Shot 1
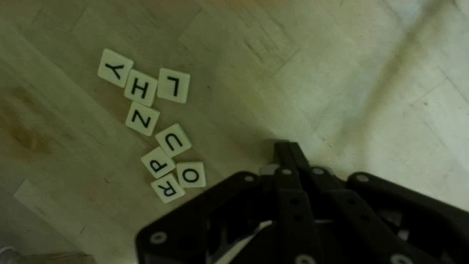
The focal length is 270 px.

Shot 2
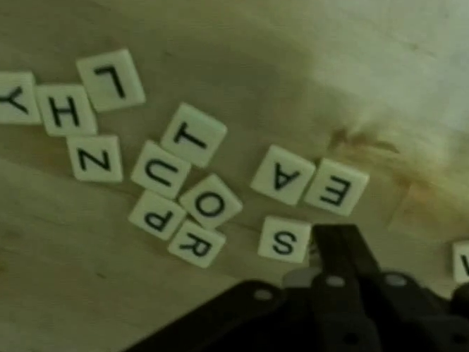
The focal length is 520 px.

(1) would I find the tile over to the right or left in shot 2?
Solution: left
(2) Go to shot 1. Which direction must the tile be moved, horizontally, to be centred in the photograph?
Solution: right
